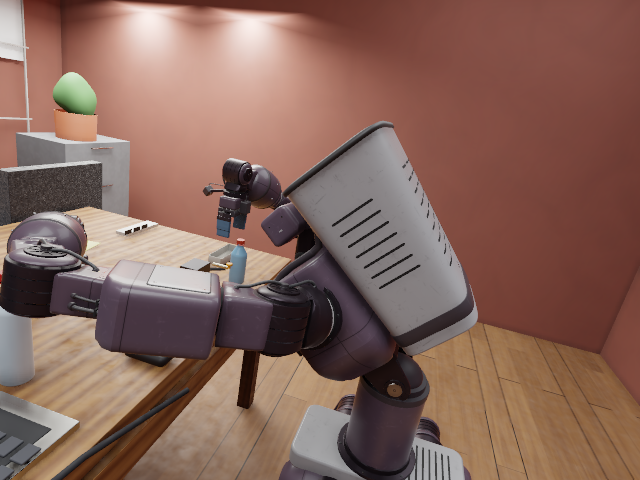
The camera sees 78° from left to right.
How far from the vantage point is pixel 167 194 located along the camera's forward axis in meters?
3.622

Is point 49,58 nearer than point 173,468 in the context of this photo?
No

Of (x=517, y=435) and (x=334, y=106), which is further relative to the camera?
(x=334, y=106)

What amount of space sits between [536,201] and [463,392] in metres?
1.484

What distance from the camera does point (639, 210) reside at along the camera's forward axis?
106.81 inches

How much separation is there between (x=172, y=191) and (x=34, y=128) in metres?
1.268

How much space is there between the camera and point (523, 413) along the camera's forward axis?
2.193 metres

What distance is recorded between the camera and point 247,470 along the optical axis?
156.3 cm

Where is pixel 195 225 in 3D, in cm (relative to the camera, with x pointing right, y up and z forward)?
(-113.7, 13.2, 363.1)

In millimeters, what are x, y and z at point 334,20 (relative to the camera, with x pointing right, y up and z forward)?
(106, 1597, 2894)

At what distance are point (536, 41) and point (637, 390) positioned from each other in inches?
91.74

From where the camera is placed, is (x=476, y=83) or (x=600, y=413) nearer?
(x=600, y=413)

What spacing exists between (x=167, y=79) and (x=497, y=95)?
102.34 inches

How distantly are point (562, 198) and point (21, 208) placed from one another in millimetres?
3171

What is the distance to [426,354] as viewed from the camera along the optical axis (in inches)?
102.38

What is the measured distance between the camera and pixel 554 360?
9.237ft

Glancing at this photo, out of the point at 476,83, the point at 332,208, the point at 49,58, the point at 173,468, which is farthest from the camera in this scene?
the point at 49,58

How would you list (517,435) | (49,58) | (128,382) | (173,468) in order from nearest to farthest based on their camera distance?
(128,382), (173,468), (517,435), (49,58)

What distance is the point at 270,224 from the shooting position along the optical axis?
33.35 inches

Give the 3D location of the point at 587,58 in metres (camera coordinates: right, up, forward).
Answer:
(1.729, 1.173, 2.570)

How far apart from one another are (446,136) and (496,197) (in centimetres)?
58.0

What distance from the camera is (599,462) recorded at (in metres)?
1.935

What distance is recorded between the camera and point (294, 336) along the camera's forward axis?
2.185ft
